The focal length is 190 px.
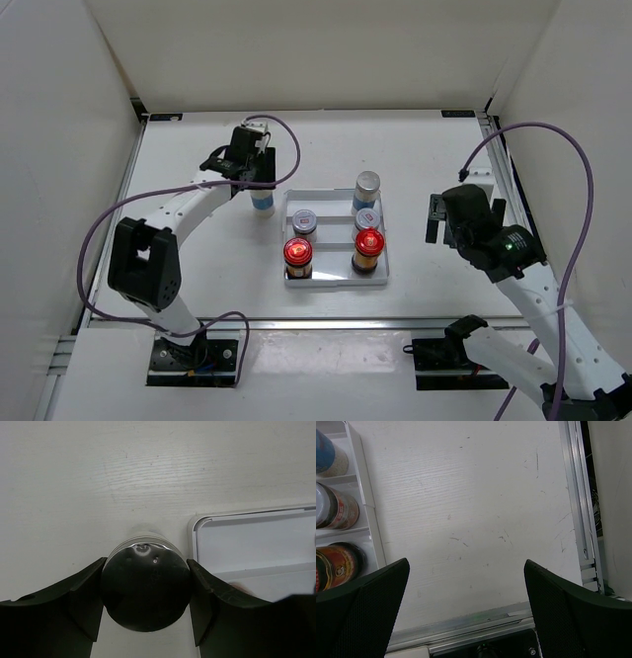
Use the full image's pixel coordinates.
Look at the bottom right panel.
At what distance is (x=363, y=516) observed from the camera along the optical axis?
317 millimetres

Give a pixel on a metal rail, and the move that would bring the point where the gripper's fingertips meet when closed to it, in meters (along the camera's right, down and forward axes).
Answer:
(580, 505), offset (0.227, -0.094, 0.249)

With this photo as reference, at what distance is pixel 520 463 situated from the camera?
1.161ft

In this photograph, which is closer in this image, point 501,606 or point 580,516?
point 501,606

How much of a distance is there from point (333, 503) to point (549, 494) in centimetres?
34.4

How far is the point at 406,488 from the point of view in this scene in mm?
329

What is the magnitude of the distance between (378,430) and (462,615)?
351 millimetres

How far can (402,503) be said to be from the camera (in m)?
0.329

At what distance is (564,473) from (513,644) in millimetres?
337

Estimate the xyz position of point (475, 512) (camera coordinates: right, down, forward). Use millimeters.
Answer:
(2, -52, 347)

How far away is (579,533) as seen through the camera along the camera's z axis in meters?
0.395

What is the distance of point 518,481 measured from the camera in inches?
13.97

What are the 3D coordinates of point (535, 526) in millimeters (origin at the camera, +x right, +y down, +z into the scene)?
(115, -30, 363)

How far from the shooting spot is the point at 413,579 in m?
0.337

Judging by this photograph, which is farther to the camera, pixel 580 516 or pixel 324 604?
pixel 580 516

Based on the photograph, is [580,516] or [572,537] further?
[580,516]

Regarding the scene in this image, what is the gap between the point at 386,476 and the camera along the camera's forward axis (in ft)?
1.061

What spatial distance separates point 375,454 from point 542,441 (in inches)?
11.71
